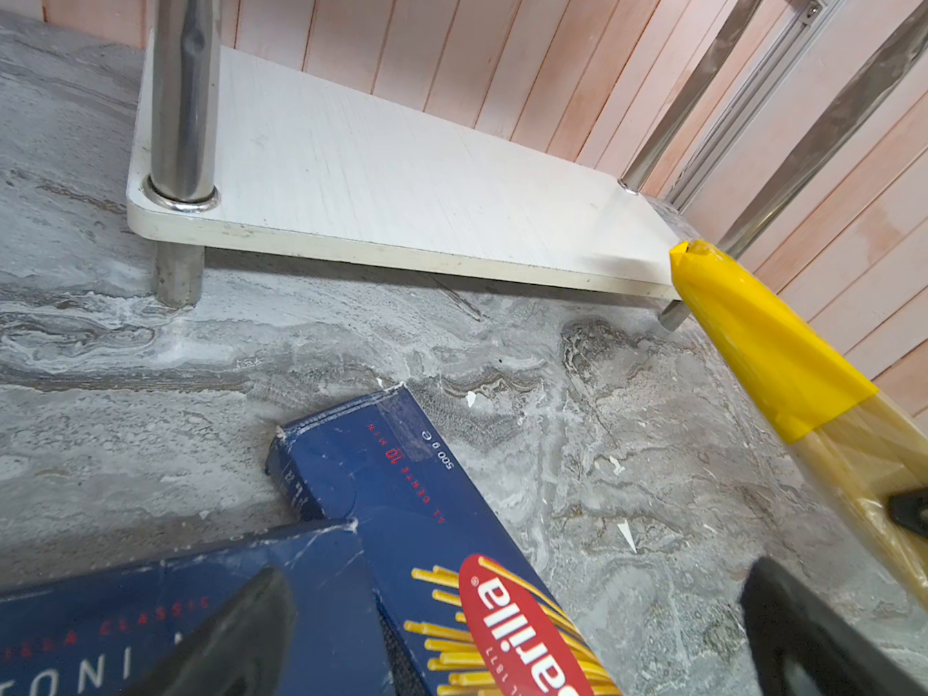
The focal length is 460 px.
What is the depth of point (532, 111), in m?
0.673
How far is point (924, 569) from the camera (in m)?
0.265
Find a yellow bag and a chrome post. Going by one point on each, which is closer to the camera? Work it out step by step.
Yellow bag: pixel (862, 452), depth ≈ 29.1 cm
Chrome post: pixel (186, 38), depth ≈ 17.9 cm
Compare the depths: 17.9 < 29.1
Closer: chrome post
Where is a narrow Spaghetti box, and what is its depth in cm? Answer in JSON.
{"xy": [490, 652], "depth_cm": 18.1}
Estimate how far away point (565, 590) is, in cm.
25.7
